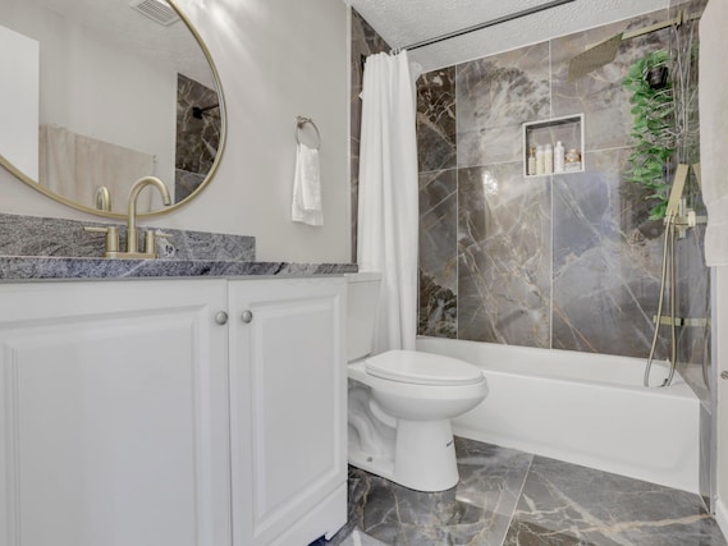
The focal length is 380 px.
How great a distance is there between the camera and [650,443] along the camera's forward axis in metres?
1.58

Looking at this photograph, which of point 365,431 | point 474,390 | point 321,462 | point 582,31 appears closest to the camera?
point 321,462

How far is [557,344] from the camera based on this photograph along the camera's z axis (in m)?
2.44

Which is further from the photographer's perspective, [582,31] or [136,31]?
[582,31]

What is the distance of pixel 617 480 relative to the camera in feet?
5.26

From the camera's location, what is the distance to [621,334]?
228 centimetres

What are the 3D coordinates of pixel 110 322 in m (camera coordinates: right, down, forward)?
(-0.45, 0.09, 0.69)

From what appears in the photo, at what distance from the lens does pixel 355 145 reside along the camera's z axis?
7.39 ft

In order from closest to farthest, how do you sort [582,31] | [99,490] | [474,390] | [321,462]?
[99,490]
[321,462]
[474,390]
[582,31]

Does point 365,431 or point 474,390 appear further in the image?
point 365,431

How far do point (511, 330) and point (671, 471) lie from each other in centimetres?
113

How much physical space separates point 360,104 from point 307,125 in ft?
1.79

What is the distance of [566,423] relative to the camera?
1739mm

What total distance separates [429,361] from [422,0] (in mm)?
1949

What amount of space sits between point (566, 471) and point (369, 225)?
1.51 meters

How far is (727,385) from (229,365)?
1597 millimetres

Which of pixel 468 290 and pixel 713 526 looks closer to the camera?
pixel 713 526

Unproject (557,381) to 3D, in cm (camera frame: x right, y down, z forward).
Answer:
(89, 50, 176)

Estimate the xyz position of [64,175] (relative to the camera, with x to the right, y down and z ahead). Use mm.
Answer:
(-837, -272, 1072)

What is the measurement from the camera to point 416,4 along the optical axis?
2152 millimetres

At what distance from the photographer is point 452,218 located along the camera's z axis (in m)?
2.79

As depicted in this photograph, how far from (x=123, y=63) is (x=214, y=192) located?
1.57ft

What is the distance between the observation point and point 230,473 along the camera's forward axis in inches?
35.0
